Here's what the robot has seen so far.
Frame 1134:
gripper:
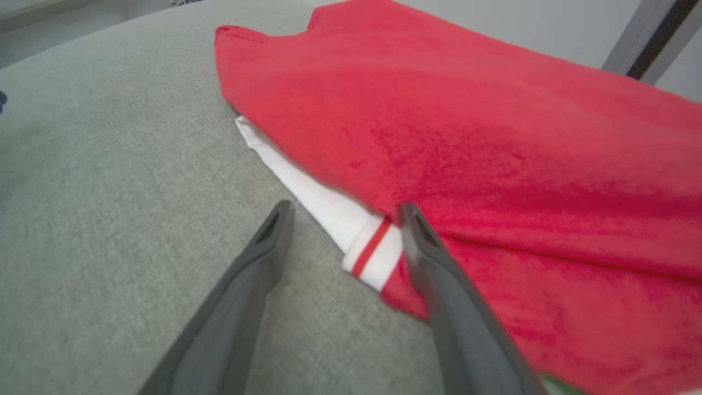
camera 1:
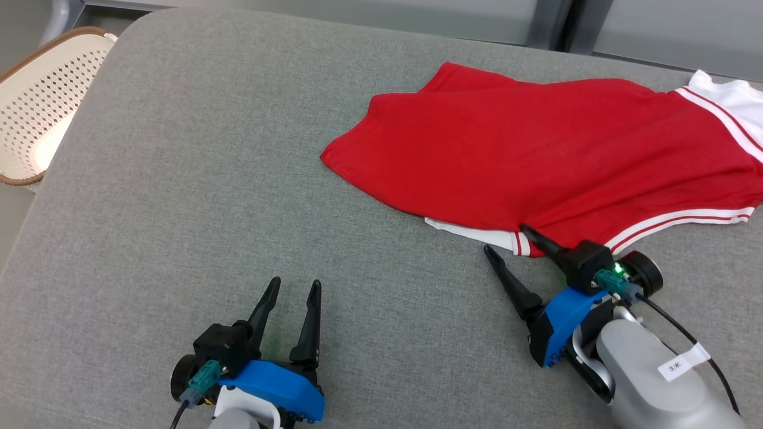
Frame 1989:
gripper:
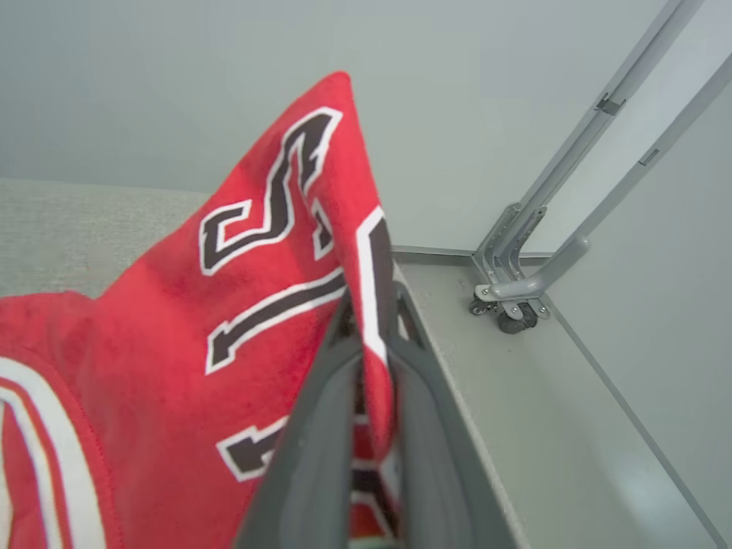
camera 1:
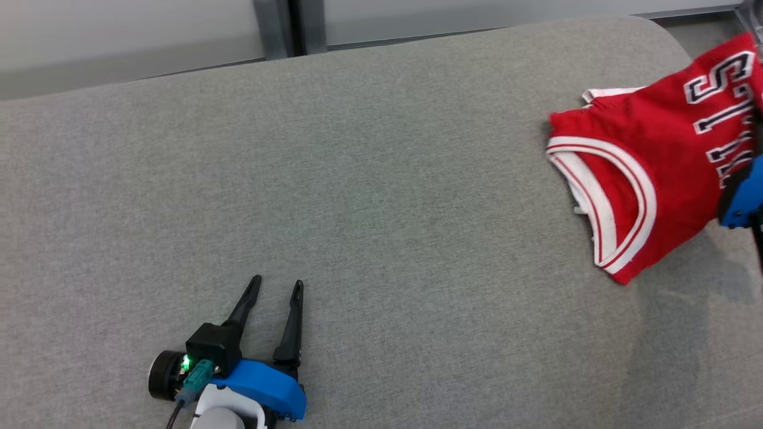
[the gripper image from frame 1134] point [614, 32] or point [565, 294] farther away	Point [614, 32].
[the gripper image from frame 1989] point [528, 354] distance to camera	31 inches.
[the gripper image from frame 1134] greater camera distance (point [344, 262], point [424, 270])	Point [344, 262].
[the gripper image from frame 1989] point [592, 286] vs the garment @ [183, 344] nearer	The garment @ [183, 344].
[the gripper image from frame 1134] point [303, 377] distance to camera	3 inches.
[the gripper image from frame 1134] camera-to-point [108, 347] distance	3 inches.
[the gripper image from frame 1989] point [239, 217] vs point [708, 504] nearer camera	Point [239, 217].
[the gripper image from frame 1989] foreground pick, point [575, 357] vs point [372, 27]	Point [372, 27].
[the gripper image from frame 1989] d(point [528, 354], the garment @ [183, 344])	31 inches.
